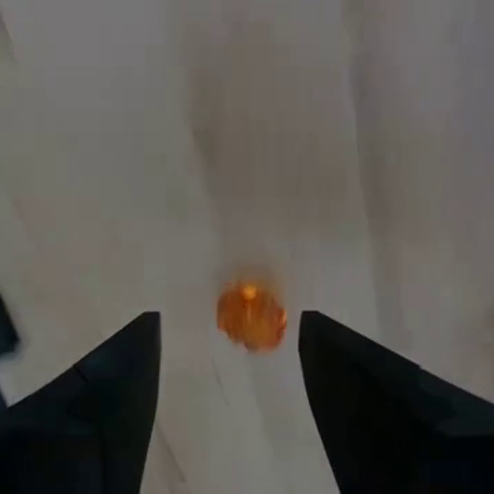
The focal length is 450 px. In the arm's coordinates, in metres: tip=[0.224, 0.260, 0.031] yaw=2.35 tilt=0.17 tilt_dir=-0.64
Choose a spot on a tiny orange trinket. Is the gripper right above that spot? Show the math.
Tiny orange trinket: pixel (250, 314)
Going straight down, the gripper lands at: (246, 262)
Gap right in the picture ≈ 0.002 m
Gap up in the picture ≈ -0.016 m
Picture right, in the arm's axes = (cos(yaw), sin(yaw)) = (cos(2.35), sin(2.35)) = (-0.703, 0.711)
Picture up, in the arm's axes = (-sin(yaw), cos(yaw)) = (-0.711, -0.703)
Move = gap right × picture right + gap up × picture up = 0.002 × (-0.703, 0.711) + (-0.016) × (-0.711, -0.703) = (0.010, 0.013) m
Target = tip + move = (0.224, 0.260) + (0.010, 0.013) = (0.234, 0.273) m
Distance to move = √(0.010² + 0.013²) = 0.016 m
Lined up (within 0.02 m)? 0.016 < 0.02, so yes
